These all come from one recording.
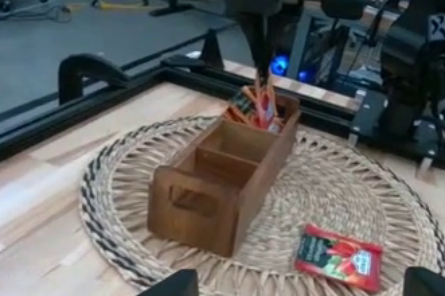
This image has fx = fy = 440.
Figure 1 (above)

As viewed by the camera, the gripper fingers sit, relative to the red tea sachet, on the left.
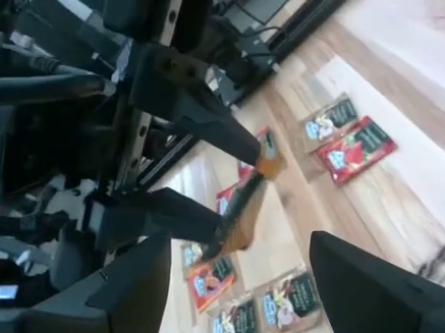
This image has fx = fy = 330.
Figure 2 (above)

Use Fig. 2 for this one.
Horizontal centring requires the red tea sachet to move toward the left.
